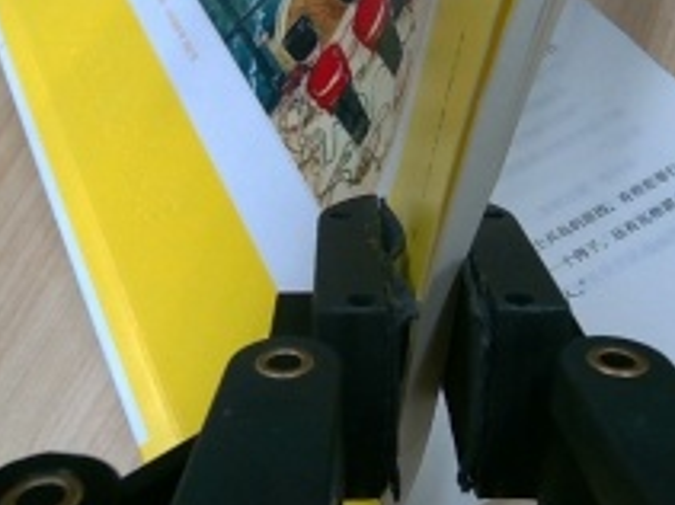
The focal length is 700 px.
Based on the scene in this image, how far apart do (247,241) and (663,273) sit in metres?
0.095

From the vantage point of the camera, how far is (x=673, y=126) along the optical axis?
0.559ft

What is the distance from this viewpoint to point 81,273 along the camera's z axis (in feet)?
0.559

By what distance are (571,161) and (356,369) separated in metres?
0.111

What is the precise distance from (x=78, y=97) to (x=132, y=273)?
6.3 cm

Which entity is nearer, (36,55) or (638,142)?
(638,142)

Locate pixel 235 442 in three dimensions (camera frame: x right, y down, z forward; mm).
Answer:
(-9, 18, 64)

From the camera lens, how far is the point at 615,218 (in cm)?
16.0

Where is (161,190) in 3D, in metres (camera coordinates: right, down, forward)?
(-0.044, -0.016, 0.178)

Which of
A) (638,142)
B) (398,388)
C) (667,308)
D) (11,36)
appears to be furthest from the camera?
(11,36)

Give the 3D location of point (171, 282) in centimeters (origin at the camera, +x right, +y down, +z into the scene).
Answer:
(-3.9, 0.7, 16.5)

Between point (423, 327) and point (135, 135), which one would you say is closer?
point (423, 327)

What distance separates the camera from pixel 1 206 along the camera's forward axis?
7.38 inches

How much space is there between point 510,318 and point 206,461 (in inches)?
1.40

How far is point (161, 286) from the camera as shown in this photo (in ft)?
0.540

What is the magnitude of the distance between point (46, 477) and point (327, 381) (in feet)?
0.091

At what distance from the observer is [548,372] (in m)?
0.077

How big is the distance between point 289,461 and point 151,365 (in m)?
0.101

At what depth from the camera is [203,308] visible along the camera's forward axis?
16.0 centimetres

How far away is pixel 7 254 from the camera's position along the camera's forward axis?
0.587ft

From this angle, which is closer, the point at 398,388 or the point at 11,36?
the point at 398,388

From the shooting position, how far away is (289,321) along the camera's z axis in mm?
93

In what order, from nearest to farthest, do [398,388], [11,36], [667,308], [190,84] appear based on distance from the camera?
[398,388] → [667,308] → [190,84] → [11,36]
